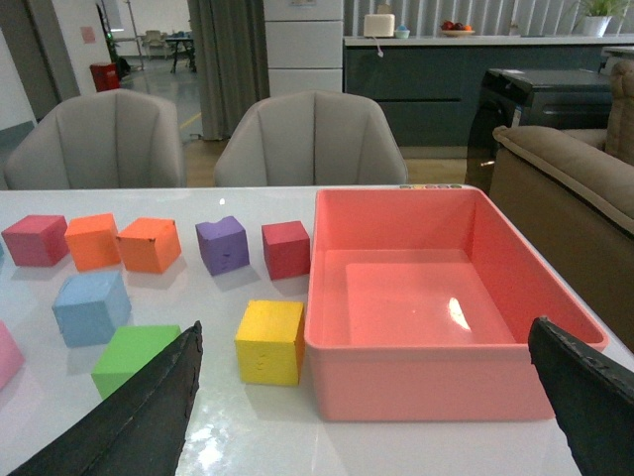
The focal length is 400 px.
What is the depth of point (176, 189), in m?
0.872
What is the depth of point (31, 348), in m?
0.459
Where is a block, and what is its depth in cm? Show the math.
Position in the image: (269, 336)
Endpoints: (268, 383), (271, 302)
Apparent size = sqrt((271 - 268)^2 + (383 - 302)^2) = 81 px
Actual size ≈ 8.3 cm
Depth = focal length * actual size / apparent size = 400 * 8.3 / 81 = 41.0 cm
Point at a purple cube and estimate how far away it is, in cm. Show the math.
Position in the image: (223, 245)
Endpoints: (218, 223), (230, 270)
Apparent size = sqrt((230 - 218)^2 + (270 - 223)^2) = 49 px
Actual size ≈ 7.2 cm
Depth = focal length * actual size / apparent size = 400 * 7.2 / 49 = 58.8 cm
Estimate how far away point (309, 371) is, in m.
0.422
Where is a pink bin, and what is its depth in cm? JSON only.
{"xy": [428, 293], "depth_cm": 53.8}
